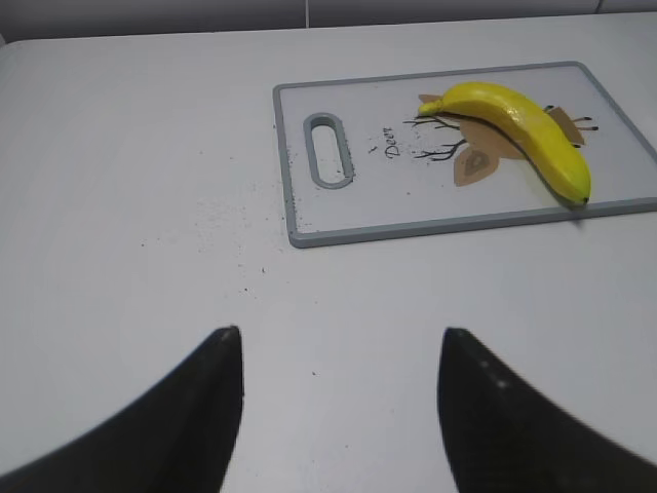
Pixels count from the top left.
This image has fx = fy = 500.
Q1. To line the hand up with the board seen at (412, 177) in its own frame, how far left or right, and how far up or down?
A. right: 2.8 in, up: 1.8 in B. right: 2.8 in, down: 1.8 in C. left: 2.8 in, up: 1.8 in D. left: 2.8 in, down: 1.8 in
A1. B

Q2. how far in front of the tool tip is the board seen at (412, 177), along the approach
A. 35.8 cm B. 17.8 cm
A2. A

